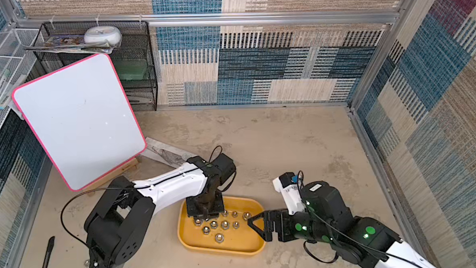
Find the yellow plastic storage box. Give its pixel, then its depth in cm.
(229, 232), 90.5 cm
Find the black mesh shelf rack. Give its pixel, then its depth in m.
(59, 48), 0.807 m
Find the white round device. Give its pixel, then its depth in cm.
(110, 36), 89.5 cm
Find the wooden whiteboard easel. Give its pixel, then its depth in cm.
(134, 163), 100.7 cm
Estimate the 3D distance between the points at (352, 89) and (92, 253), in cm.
112.0
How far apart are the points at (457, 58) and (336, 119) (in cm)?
46.3
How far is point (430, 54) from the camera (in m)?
0.86
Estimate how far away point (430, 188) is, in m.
0.88
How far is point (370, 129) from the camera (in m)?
1.17
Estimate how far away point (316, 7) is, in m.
0.96
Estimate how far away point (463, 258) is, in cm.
77.2
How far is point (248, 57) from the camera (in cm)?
110.5
